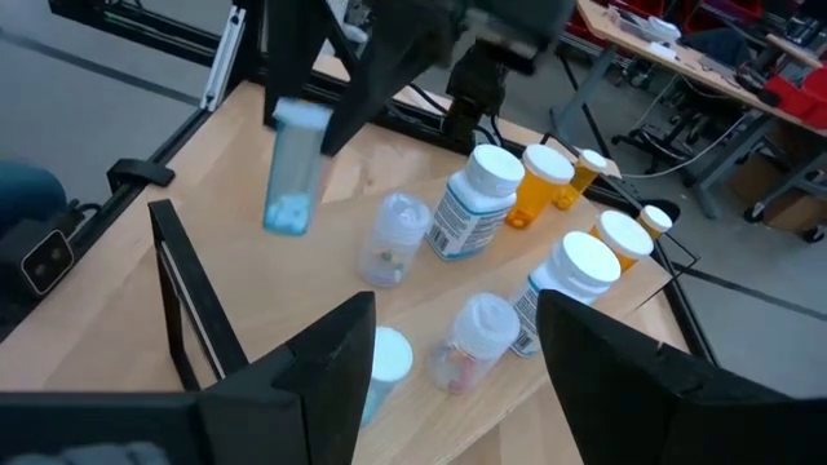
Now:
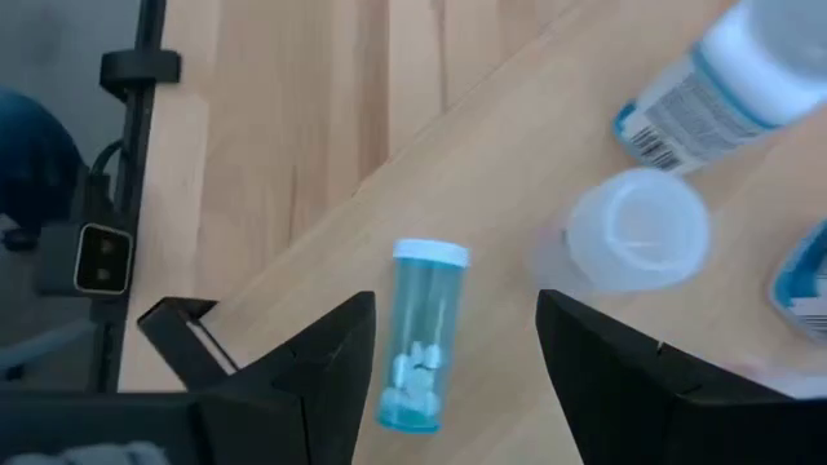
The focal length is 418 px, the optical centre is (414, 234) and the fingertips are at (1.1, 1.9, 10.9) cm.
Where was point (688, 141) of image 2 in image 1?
[448, 227]
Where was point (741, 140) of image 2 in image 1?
[466, 222]
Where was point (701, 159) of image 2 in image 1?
[455, 238]
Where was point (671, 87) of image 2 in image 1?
[441, 200]
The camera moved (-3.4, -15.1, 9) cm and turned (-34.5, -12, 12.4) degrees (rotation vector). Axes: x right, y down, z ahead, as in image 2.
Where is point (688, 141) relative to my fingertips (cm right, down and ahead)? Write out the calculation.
Same point in image 1: (448, 227)
Lens distortion: small
Corrected for the turn = (448, 227) rotated by (34.5, 12, -12.4) degrees = (524, -92)
Parallax in y = -92 - 141 = -233 px
Pixels from centre = -92 - 234 = -326 px
Depth = (focal length * move down - pixels from centre * move ahead) / parallax = (418 * (-15.1) - (-326) * 9) / (-233) = (-6311.8 - (-2934)) / (-233) = -3377.8 / (-233) = 14.5 cm
Right of the camera = (x - centre x) * depth / focal length = (688 - 414) * 14.5 / 418 = 9.5 cm
Down from the camera = (y - centre y) * depth / focal length = (141 - 234) * 14.5 / 418 = -3.2 cm
Offset = (right, down, depth) - fingertips = (9.5, -3.2, 14.5) - (1.1, 1.9, 10.9) = (8.4, -5.1, 3.6) cm
Between the fingers? no
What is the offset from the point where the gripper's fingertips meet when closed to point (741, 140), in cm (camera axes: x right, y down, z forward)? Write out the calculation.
Same point in image 1: (466, 222)
Lens distortion: small
Corrected for the turn = (466, 222) rotated by (34.5, 12, -12.4) degrees = (548, -108)
Parallax in y = -108 - 140 = -248 px
Pixels from centre = -108 - 234 = -342 px
Depth = (focal length * move down - pixels from centre * move ahead) / parallax = (418 * (-15.1) - (-342) * 9) / (-248) = (-6311.8 - (-3078)) / (-248) = -3233.8 / (-248) = 13.0 cm
Right of the camera ~ 10.3 cm
Down from the camera ~ -3.0 cm
Offset = (right, down, depth) - fingertips = (10.3, -3.0, 13.0) - (1.1, 1.9, 10.9) = (9.2, -4.9, 2.1) cm
Between the fingers? no
